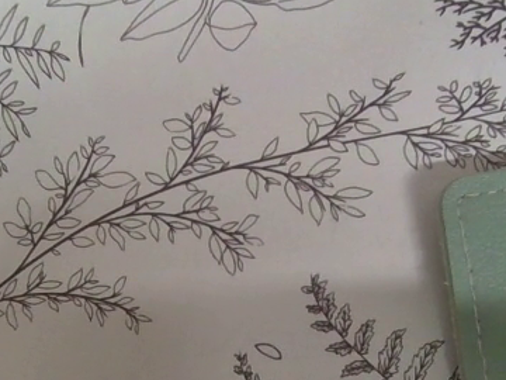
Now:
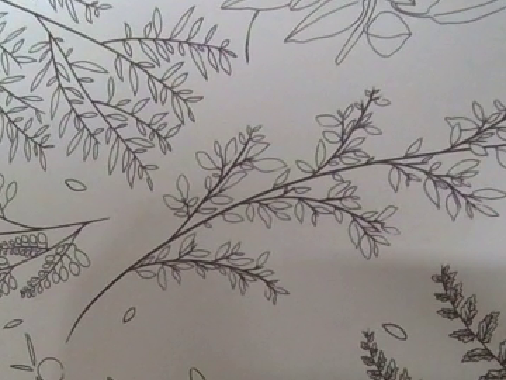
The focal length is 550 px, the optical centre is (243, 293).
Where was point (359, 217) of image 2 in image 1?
[219, 229]
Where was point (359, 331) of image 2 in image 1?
[231, 355]
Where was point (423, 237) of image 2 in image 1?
[289, 245]
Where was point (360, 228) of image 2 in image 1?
[221, 242]
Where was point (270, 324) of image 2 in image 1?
[135, 356]
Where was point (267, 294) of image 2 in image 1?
[128, 324]
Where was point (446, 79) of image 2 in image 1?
[297, 71]
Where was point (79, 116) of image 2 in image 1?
out of view
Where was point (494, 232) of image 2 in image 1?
[361, 234]
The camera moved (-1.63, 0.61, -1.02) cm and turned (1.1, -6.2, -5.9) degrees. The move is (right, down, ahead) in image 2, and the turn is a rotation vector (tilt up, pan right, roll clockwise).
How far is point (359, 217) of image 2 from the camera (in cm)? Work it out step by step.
In image 1: (219, 229)
Lens distortion: small
Without the rotation = (219, 229) rotated by (-1.1, 6.2, 5.9) degrees = (285, 241)
Disparity in x = 285 - 359 = -74 px
Pixels from centre = 285 - 243 = 42 px
Depth = (focal length · move right - pixels from centre · move ahead) / disparity = (550 · (-1.63) - 42 · (-1.02)) / (-74) = (-896.5 - (-42.84)) / (-74) = -853.66 / (-74) = 11.5 cm
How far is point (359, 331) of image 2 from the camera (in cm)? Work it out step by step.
In image 1: (231, 355)
Lens distortion: small
Without the rotation = (231, 355) rotated by (-1.1, 6.2, 5.9) degrees = (284, 367)
Disparity in x = 284 - 359 = -75 px
Pixels from centre = 284 - 243 = 41 px
Depth = (focal length · move right - pixels from centre · move ahead) / disparity = (550 · (-1.63) - 41 · (-1.02)) / (-75) = (-896.5 - (-41.82)) / (-75) = -854.68 / (-75) = 11.4 cm
